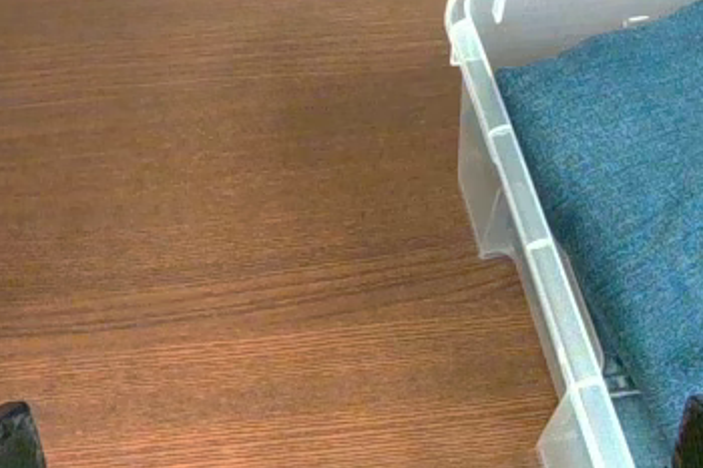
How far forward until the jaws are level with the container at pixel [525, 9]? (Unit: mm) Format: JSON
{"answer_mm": 255}
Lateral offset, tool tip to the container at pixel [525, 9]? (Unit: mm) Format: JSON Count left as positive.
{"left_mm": -78}
